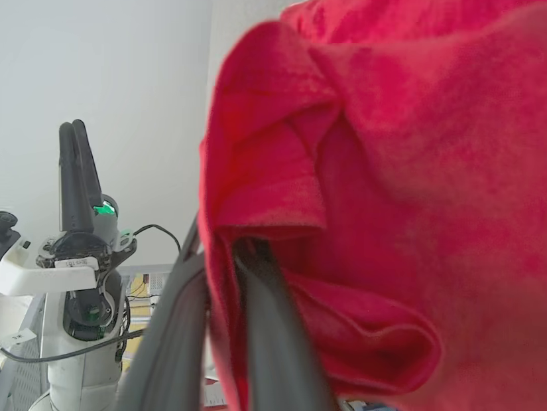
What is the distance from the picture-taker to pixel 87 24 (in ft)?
1.73

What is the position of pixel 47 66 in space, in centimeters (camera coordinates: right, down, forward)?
(-40.4, -25.0, 51.7)

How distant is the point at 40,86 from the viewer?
0.52 meters

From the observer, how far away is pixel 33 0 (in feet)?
1.60

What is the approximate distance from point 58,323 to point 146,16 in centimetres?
54.5

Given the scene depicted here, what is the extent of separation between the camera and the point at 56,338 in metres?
0.32

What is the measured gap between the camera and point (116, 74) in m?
0.56

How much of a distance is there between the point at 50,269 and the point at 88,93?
43.5cm

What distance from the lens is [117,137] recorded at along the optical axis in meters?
0.59

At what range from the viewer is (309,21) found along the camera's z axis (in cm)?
18.1

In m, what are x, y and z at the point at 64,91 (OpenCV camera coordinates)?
(-0.380, -0.208, 0.535)

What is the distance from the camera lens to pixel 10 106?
0.51m

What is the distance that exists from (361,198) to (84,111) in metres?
0.60

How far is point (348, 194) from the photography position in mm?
129

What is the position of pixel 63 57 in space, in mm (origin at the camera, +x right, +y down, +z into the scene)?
(-377, -268, 523)
